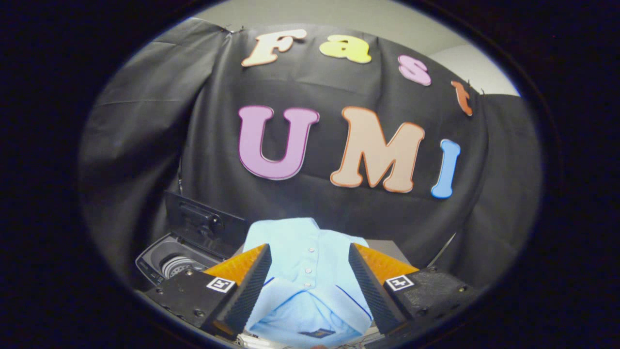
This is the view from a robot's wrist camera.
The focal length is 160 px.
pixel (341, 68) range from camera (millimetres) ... 427
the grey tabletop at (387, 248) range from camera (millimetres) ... 326
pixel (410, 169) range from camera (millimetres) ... 491
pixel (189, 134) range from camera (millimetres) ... 465
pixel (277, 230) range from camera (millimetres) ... 299
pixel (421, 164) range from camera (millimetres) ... 487
